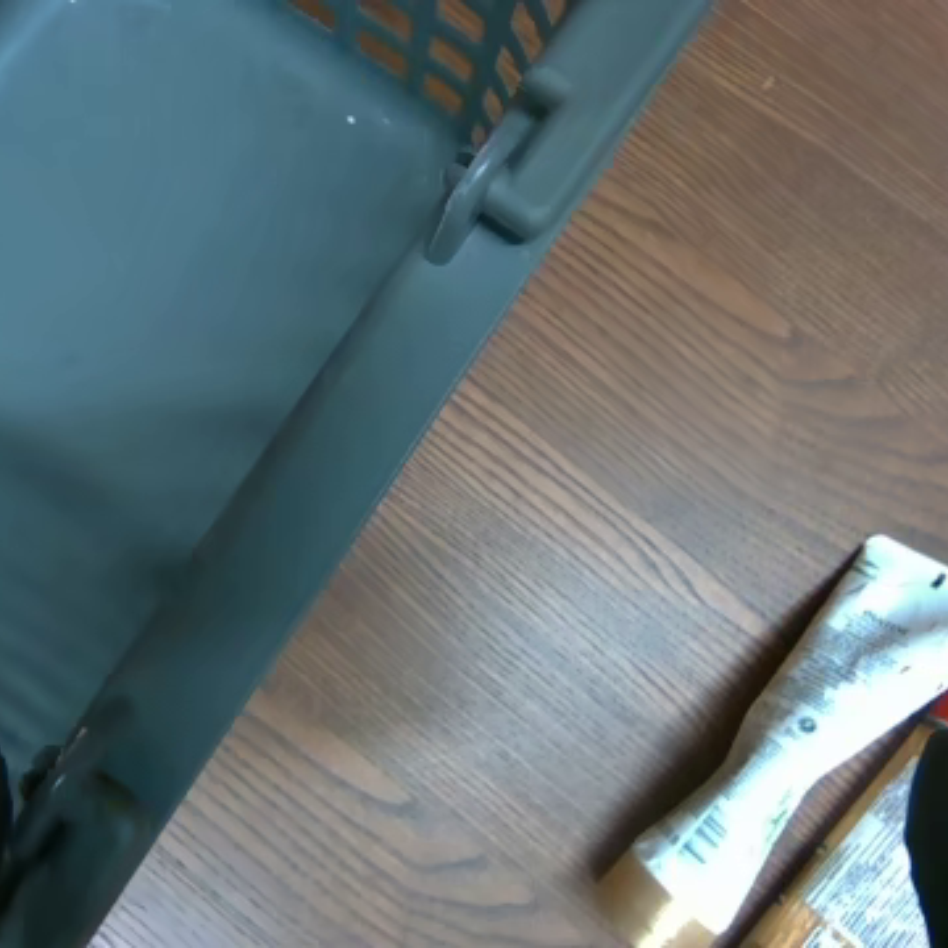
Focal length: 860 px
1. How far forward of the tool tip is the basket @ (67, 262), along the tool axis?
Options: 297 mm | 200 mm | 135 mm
297 mm
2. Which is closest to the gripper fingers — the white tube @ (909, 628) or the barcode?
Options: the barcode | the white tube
the barcode
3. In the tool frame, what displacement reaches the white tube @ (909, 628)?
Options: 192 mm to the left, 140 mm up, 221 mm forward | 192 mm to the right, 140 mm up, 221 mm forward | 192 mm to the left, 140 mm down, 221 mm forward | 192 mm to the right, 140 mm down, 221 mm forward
192 mm to the right, 140 mm down, 221 mm forward
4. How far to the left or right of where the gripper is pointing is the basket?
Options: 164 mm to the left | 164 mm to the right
164 mm to the left
